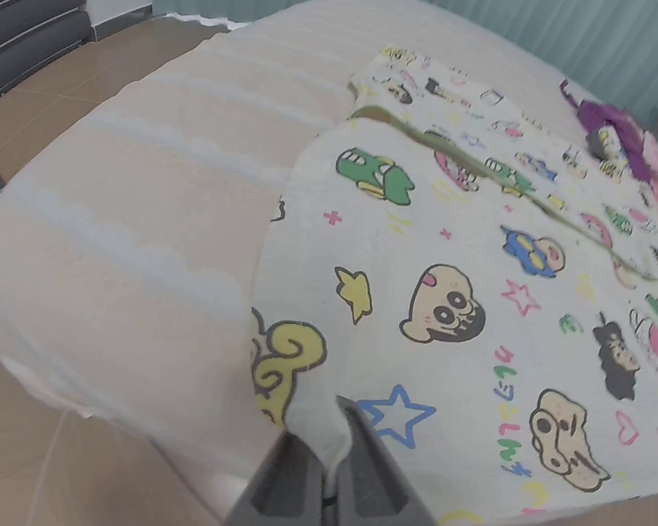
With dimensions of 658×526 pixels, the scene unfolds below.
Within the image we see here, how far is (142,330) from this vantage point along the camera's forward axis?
106mm

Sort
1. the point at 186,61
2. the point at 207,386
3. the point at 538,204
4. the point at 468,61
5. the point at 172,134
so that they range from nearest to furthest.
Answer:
the point at 207,386, the point at 172,134, the point at 538,204, the point at 186,61, the point at 468,61

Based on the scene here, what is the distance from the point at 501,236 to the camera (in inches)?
6.46

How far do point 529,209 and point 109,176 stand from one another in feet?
0.903

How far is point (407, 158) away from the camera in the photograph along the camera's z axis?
17.9cm

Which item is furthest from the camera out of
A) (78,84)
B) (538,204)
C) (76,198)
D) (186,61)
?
(78,84)

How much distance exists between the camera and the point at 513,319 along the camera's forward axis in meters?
0.132

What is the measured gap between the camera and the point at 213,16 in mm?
1340

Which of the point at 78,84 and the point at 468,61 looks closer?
the point at 468,61

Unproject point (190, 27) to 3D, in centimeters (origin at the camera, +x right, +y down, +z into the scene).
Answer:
(-81.5, -137.8, 131.0)

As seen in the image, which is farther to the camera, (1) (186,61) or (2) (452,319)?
(1) (186,61)

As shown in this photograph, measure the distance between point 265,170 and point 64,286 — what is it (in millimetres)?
121

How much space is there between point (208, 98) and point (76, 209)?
0.130 meters

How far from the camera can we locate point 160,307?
0.110 meters

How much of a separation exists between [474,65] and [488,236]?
47.5 centimetres

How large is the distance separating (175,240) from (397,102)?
212 millimetres

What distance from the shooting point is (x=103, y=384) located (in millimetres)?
107

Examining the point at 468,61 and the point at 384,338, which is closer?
the point at 384,338

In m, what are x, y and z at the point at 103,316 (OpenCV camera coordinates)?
(-0.096, 0.024, 0.106)

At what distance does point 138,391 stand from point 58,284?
0.208 feet

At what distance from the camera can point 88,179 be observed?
132mm

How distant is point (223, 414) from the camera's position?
10.4 centimetres

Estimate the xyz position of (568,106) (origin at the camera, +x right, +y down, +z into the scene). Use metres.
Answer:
(0.572, -0.369, 0.518)
